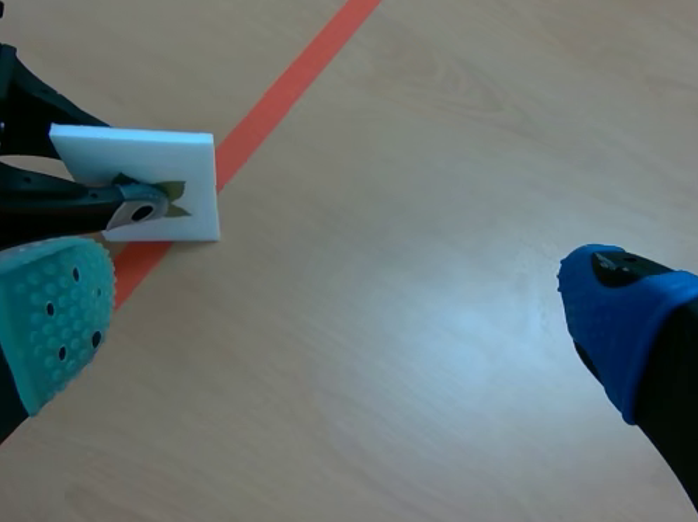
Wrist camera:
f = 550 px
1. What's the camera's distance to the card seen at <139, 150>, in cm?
24.4 cm.
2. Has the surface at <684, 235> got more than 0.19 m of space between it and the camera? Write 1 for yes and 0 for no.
1
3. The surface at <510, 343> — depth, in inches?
12.4 in.
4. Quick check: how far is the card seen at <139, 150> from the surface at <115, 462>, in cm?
15.1 cm.
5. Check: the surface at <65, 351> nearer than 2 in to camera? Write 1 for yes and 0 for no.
0
